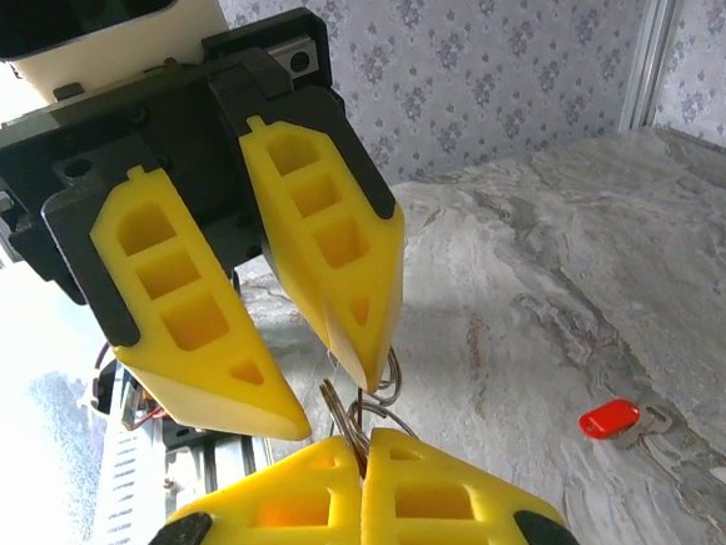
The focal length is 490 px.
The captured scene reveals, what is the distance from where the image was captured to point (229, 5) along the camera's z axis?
58.8 centimetres

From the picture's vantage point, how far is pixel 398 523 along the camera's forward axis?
6.2 cm

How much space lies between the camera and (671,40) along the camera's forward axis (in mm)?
778

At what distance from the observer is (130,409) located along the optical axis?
1.356 ft

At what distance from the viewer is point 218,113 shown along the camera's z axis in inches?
5.00

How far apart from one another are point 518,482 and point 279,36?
1.049ft

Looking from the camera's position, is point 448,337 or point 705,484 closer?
point 705,484

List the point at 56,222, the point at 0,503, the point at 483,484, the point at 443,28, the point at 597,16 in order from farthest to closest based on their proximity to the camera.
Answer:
the point at 597,16
the point at 443,28
the point at 0,503
the point at 56,222
the point at 483,484

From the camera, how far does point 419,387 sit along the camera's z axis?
415 millimetres

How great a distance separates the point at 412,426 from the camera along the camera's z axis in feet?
1.262

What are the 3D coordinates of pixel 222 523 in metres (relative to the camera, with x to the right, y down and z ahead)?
(-0.018, 0.032, 0.062)

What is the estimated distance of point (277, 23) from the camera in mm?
139

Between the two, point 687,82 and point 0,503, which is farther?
point 687,82

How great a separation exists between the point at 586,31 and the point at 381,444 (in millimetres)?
856

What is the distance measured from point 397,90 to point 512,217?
0.256 m

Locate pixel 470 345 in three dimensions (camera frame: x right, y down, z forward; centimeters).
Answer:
(9.8, 6.7, 44.9)

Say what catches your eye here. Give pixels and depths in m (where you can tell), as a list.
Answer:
- small red-headed key [611, 419]: 0.364 m
- thin silver keyring [386, 394]

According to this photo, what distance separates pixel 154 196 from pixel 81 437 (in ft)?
1.274
